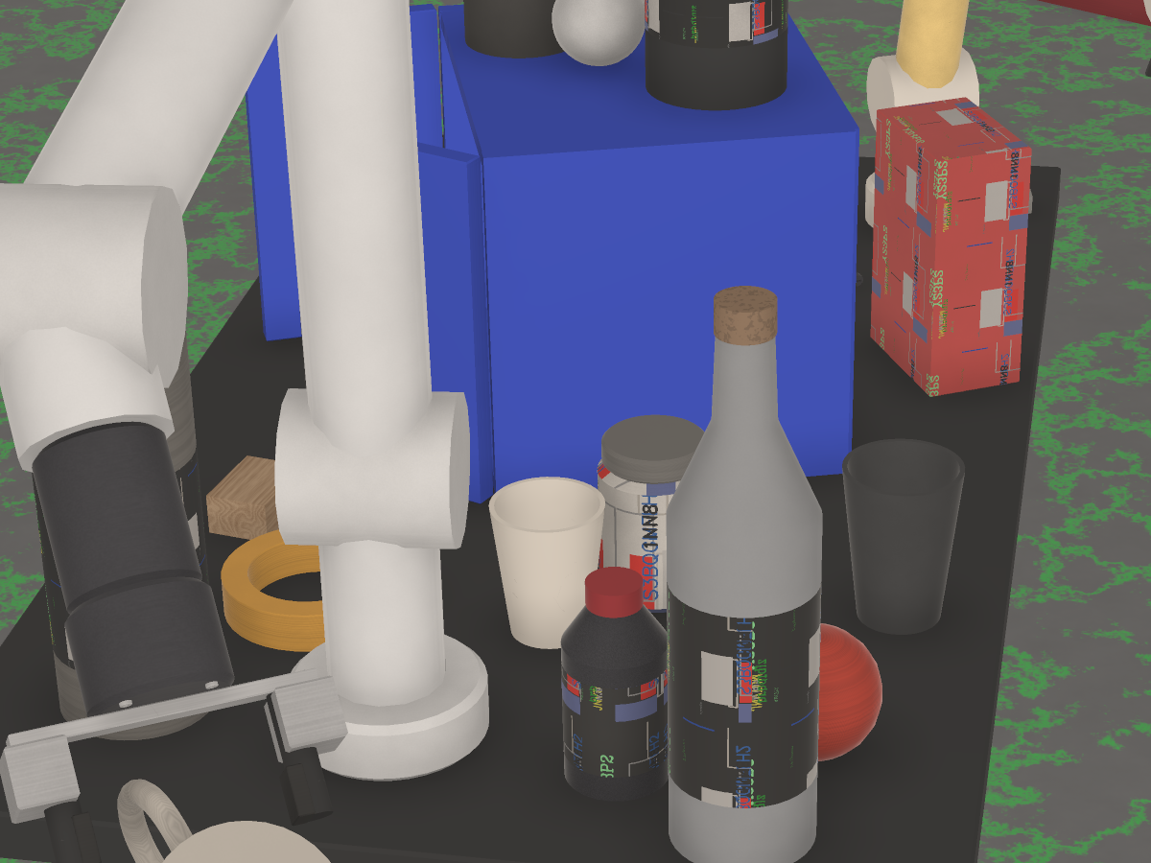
Prompt: What is the depth value of the bottle at column 615, row 691 in m?
Response: It's about 1.51 meters away.

Prompt: Camera-to-block at column 245, row 501 range in m?
Response: Maybe 1.79 meters.

Prompt: So how far is the cup at column 546, row 553 from the point at column 22, row 750 in m?
Response: That's roughly 0.56 meters.

